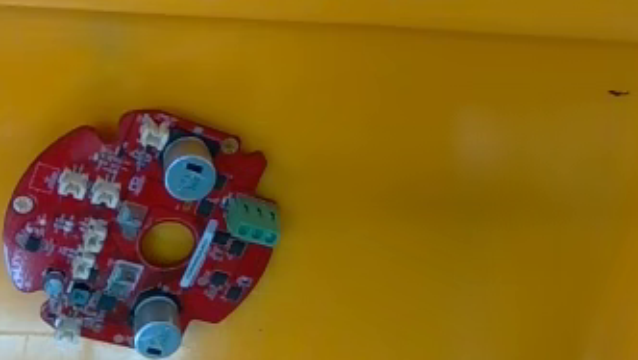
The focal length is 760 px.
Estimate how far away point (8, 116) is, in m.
0.25
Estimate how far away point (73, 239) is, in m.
0.25
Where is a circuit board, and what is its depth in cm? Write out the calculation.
Position in the image: (83, 218)
Edges: (6, 264), (252, 195)
Span in the image = sqrt((252 - 6)**2 + (264 - 195)**2) = 255 px
True span ~ 8.6 cm
Distance from the camera = focal length * true span / span in the image = 760 * 8.6 / 255 = 25.6 cm
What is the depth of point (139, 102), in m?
0.25
